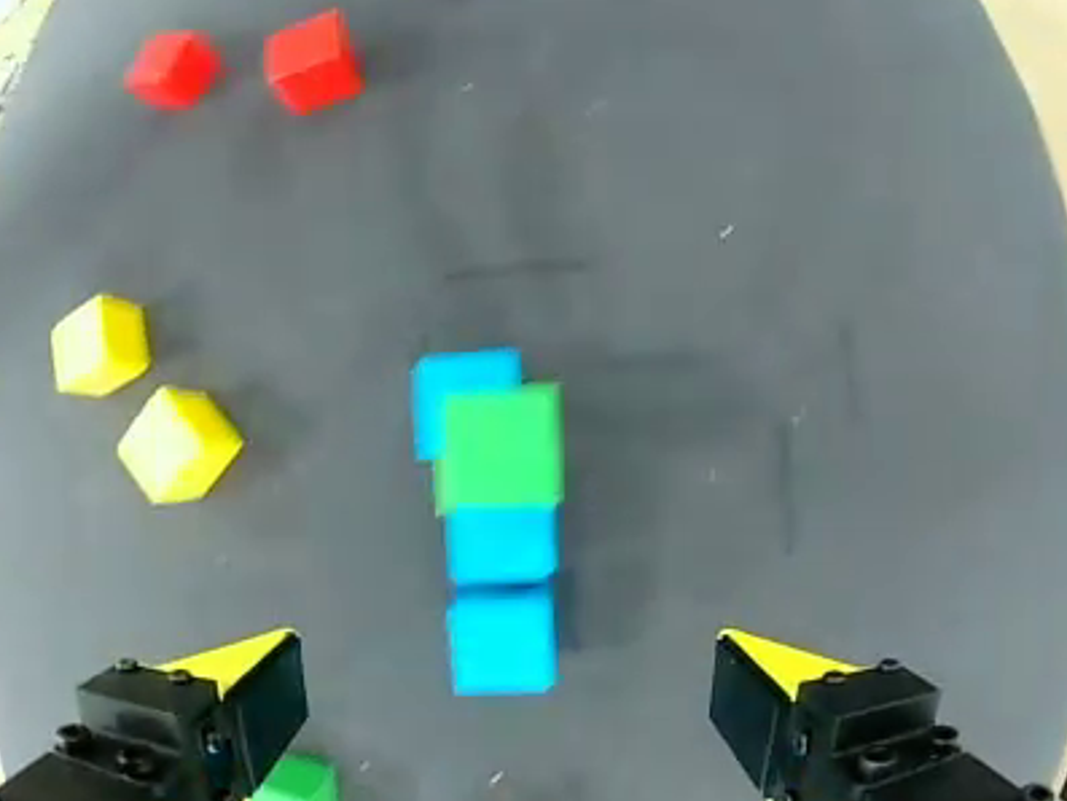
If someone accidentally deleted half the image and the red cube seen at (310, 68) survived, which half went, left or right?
Right
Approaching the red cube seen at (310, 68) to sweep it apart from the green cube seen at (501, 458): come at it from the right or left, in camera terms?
Right
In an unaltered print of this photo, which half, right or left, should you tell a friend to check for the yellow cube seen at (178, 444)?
Left
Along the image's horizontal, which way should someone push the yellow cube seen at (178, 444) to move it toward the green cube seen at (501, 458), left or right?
Right
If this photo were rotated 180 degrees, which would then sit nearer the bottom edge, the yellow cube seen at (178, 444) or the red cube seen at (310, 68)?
The red cube
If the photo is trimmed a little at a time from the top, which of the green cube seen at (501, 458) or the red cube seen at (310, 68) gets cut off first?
The red cube
